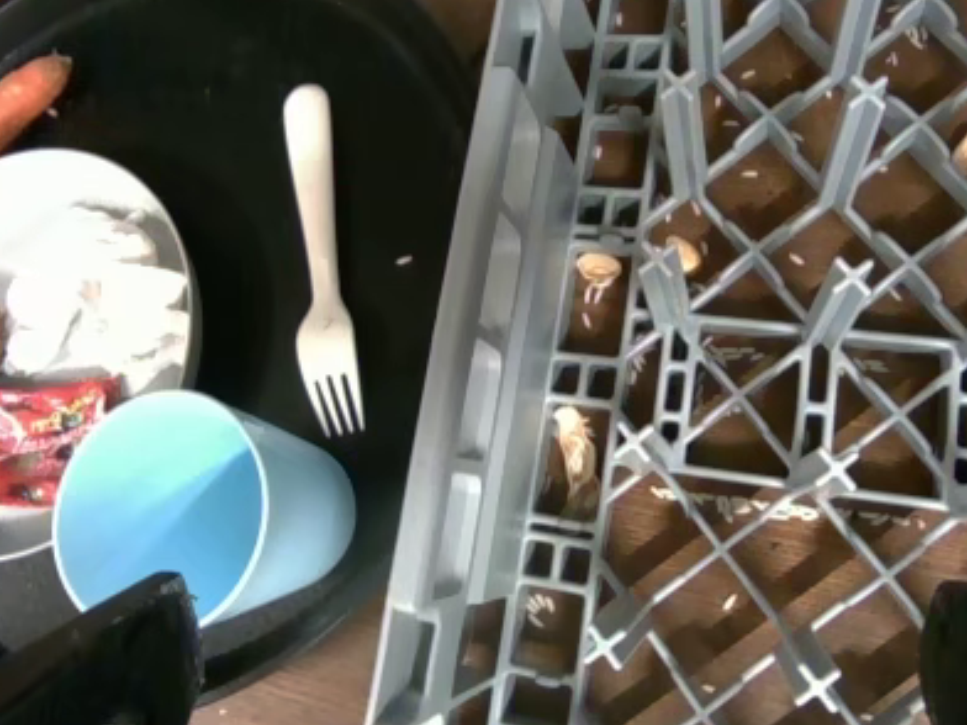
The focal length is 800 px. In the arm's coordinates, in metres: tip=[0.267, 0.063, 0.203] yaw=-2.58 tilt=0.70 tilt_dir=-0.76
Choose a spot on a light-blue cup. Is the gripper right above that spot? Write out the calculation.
Light-blue cup: at (201, 496)
Spot straight below the gripper: (665, 562)
Gap right in the picture ≈ -0.175 m
Gap up in the picture ≈ 0.023 m
Picture right, in the arm's axes = (cos(yaw), sin(yaw)) = (cos(-2.58), sin(-2.58)) = (-0.846, -0.533)
Picture up, in the arm's axes = (-sin(yaw), cos(yaw)) = (0.533, -0.846)
Move = gap right × picture right + gap up × picture up = -0.175 × (-0.846, -0.533) + 0.023 × (0.533, -0.846) = (0.160, 0.074) m
New position = tip + move = (0.267, 0.063) + (0.160, 0.074) = (0.427, 0.137) m
Length of the move = √(0.160² + 0.074²) = 0.176 m
Lined up (within 0.02 m)? 0.176 ≥ 0.02, so no
